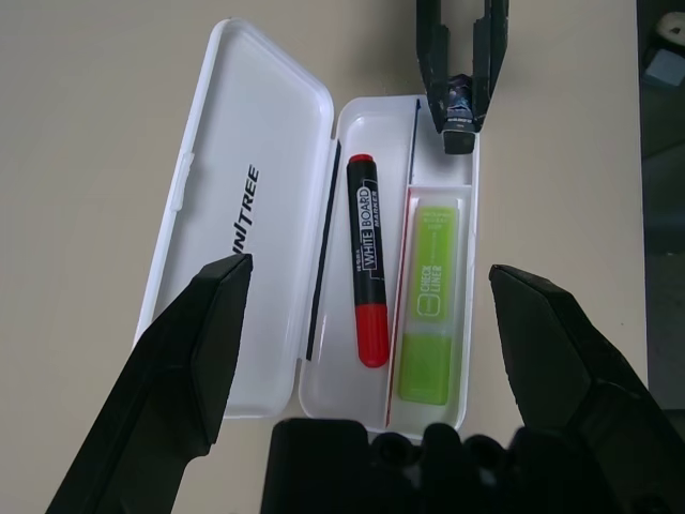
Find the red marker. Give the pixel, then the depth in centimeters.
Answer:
(365, 274), 23.4 centimeters

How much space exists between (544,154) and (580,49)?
7.4 cm

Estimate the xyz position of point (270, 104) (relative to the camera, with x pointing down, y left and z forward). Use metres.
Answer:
(-0.087, 0.041, 0.238)

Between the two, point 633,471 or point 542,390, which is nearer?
point 633,471

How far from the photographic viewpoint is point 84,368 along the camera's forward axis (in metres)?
0.28

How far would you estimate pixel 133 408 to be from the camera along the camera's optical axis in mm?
70

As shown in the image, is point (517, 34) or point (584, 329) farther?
point (517, 34)

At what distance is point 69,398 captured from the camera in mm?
277

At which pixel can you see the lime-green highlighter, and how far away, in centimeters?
(430,304), 22.3 centimeters

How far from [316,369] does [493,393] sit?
0.309 feet

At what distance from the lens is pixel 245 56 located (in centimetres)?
22.5

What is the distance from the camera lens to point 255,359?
217mm

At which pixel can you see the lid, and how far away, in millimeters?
[241,213], 220 millimeters

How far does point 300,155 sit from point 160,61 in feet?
0.62

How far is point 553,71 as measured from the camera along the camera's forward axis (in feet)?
0.84

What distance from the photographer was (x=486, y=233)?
0.784 ft

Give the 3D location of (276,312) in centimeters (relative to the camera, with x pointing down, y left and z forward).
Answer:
(2.9, 3.6, 23.0)

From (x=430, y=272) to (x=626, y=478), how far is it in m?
0.16

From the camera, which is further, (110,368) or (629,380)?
(110,368)

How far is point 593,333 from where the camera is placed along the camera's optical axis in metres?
0.08
